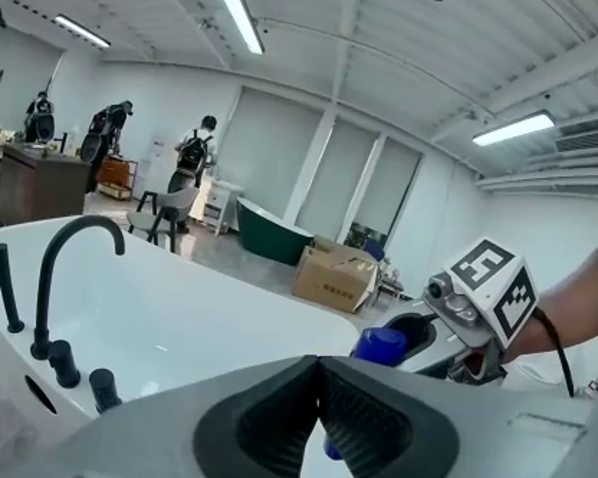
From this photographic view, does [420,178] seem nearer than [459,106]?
No

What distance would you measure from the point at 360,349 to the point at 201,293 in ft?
2.616

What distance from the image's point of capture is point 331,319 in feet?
3.104

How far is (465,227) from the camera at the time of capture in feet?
11.508

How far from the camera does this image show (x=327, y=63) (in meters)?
2.639

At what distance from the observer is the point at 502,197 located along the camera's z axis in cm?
302.0

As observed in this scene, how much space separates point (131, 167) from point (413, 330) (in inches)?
189.24

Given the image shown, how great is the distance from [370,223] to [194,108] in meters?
3.857

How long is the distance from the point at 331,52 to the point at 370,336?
131.70 inches

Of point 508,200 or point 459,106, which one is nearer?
point 459,106

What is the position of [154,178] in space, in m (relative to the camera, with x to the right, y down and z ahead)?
(-2.689, -1.144, 3.622)

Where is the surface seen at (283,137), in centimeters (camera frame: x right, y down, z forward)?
(-27.5, -179.6, 365.2)

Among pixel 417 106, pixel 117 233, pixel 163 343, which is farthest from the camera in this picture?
pixel 417 106

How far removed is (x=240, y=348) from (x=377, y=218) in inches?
141.65

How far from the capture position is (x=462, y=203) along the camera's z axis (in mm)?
3460

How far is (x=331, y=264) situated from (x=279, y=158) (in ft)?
7.548

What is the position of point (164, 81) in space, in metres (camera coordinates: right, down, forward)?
(-2.638, -3.103, 3.395)

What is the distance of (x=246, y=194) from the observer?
151.52 inches

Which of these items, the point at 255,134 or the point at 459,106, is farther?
the point at 255,134

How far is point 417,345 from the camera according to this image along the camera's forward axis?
8.29 inches

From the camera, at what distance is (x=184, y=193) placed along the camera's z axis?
178.7cm

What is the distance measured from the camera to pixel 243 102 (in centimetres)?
359.1

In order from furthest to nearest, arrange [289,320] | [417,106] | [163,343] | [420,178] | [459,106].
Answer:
[420,178] > [417,106] > [459,106] > [289,320] > [163,343]
